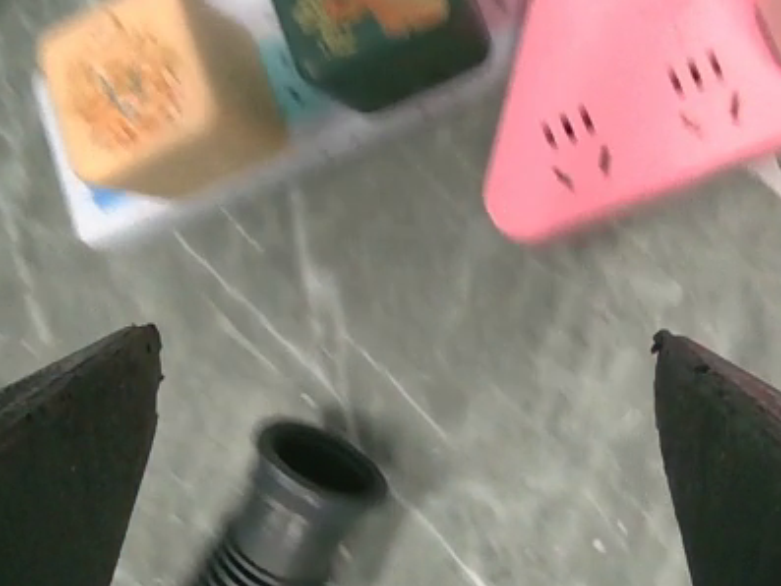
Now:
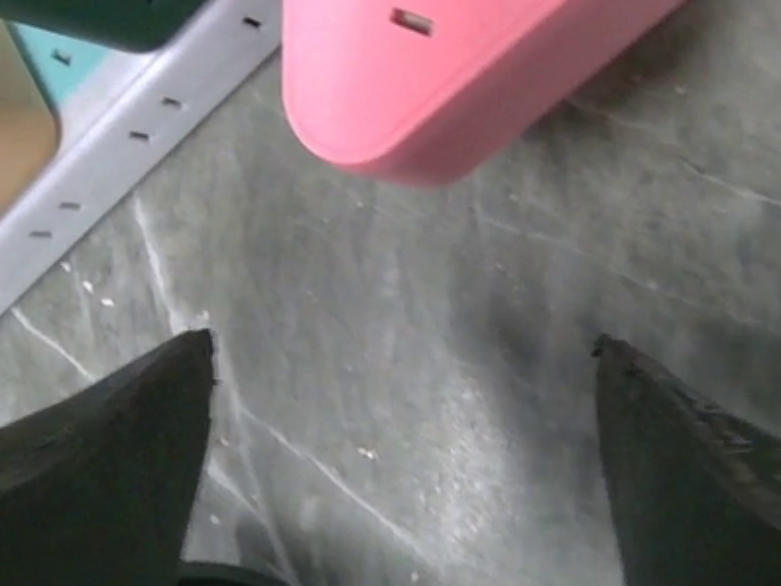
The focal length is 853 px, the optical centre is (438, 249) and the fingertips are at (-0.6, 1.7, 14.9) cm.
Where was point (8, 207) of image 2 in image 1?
[226, 173]
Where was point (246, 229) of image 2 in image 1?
[372, 226]
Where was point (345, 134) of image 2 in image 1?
[516, 222]
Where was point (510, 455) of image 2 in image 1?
[515, 395]
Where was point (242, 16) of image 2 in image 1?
[426, 117]
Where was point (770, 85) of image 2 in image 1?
[702, 235]
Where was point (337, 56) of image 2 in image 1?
[520, 182]
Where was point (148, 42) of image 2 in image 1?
[363, 109]
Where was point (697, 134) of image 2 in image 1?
[658, 248]
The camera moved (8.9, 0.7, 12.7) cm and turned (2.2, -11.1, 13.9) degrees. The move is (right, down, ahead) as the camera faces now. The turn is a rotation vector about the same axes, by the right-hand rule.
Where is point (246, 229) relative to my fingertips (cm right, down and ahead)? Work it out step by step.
In image 1: (372, 226)
Lens distortion: small
With the camera's turn undone = (372, 226) rotated by (-2.2, 11.1, -13.9) degrees = (537, 255)
Parallax in x = 537 - 246 = 291 px
Pixels from centre = 537 - 438 = 99 px
Depth = (focal length * move right - pixels from centre * move ahead) / parallax = (853 * 8.9 - 99 * 12.7) / 291 = (7591.7 - 1257.3) / 291 = 6334.4 / 291 = 21.8 cm
Right of the camera = (x - centre x) * depth / focal length = (246 - 438) * 21.8 / 853 = -4.9 cm
Down from the camera = (y - centre y) * depth / focal length = (229 - 249) * 21.8 / 853 = -0.5 cm
From the fingertips = (right, down, depth) - fingertips = (-4.9, -0.5, 21.8) - (-0.6, 1.7, 14.9) = (-4.3, -2.2, 6.9) cm
Between the fingers? no
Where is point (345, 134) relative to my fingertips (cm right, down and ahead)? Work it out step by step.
In image 1: (516, 222)
Lens distortion: small
With the camera's turn undone = (516, 222) rotated by (-2.2, 11.1, -13.9) degrees = (681, 215)
Parallax in x = 681 - 345 = 336 px
Pixels from centre = 681 - 438 = 243 px
Depth = (focal length * move right - pixels from centre * move ahead) / parallax = (853 * 8.9 - 243 * 12.7) / 336 = (7591.7 - 3086.1) / 336 = 4505.6 / 336 = 13.4 cm
Right of the camera = (x - centre x) * depth / focal length = (345 - 438) * 13.4 / 853 = -1.5 cm
Down from the camera = (y - centre y) * depth / focal length = (134 - 249) * 13.4 / 853 = -1.8 cm
From the fingertips = (right, down, depth) - fingertips = (-1.5, -1.8, 13.4) - (-0.6, 1.7, 14.9) = (-0.9, -3.5, -1.5) cm
Between the fingers? no
